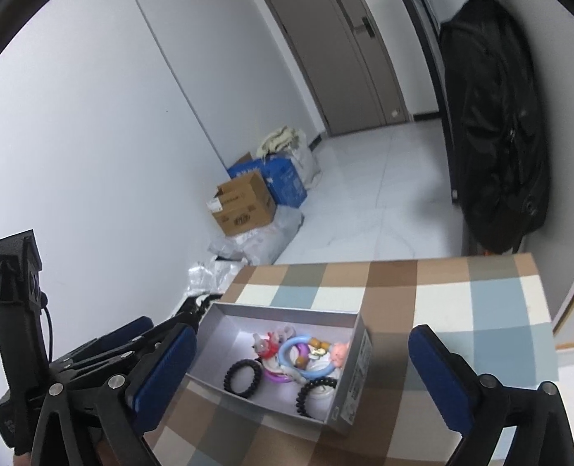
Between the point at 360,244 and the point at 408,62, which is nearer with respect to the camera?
the point at 360,244

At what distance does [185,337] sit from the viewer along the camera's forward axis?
9.0 cm

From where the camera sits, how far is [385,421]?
15.6cm

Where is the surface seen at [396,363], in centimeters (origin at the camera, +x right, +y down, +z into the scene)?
(10.0, 11.9, 19.6)

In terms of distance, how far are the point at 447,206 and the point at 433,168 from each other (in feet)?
1.30

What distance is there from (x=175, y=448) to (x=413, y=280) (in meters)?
0.35

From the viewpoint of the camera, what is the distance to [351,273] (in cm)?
32.2

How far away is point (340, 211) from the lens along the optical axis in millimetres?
1265

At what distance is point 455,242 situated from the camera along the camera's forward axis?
77.3cm

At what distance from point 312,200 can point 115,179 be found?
105.6cm

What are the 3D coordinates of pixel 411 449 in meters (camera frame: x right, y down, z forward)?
(0.094, 0.166, 0.125)

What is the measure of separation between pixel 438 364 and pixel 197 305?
3.652 feet

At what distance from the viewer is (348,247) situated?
1.03m

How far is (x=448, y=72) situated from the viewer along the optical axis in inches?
12.66

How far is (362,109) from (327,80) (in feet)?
1.43

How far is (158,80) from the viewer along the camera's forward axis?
1.00m

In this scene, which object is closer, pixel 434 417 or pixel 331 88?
pixel 434 417

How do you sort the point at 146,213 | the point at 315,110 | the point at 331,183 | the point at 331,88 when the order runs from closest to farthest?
the point at 146,213 → the point at 331,183 → the point at 331,88 → the point at 315,110

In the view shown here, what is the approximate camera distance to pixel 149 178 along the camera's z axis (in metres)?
1.00

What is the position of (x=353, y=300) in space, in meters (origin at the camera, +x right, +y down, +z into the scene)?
(0.078, 0.079, 0.284)

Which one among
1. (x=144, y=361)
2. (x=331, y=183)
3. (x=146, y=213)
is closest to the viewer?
(x=144, y=361)

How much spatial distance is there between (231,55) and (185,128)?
78.0 centimetres

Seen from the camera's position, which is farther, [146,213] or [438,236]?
[146,213]
